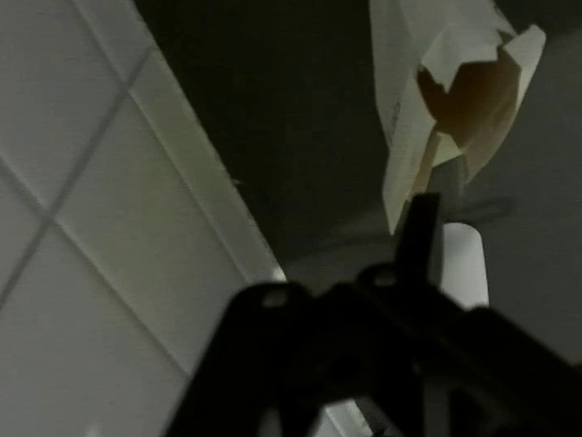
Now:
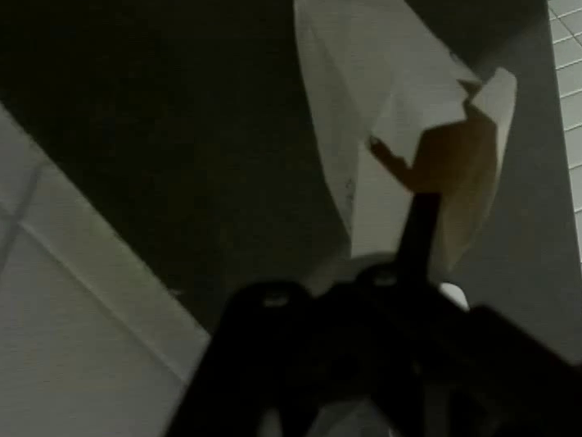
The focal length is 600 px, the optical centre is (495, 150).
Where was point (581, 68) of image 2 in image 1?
out of view
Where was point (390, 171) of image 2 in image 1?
[421, 89]
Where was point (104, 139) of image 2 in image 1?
[201, 36]
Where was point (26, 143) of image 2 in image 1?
[141, 28]
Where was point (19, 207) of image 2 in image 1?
[129, 77]
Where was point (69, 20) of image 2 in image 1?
out of view
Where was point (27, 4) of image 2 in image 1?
out of view
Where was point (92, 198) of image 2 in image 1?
[184, 85]
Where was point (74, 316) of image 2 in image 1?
[156, 175]
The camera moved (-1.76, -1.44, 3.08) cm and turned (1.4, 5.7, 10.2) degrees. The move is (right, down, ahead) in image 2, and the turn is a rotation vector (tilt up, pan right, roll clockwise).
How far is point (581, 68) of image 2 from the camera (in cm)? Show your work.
Same point in image 1: out of view, so can't triangulate
Estimated depth ≈ 98.1 cm
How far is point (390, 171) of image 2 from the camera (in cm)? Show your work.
Same point in image 1: (421, 89)
Lens distortion: small
Without the rotation = (421, 89) rotated by (-1.4, -5.7, -10.2) degrees = (351, 122)
Disparity in y = 122 - 171 = -49 px
Pixels from centre = 122 - 150 = -28 px
Depth = (focal length × move down - pixels from centre × move ahead) / disparity = (600 × (-1.44) - (-28) × 3.08) / (-49) = (-864 - (-86.24)) / (-49) = -777.76 / (-49) = 15.9 cm
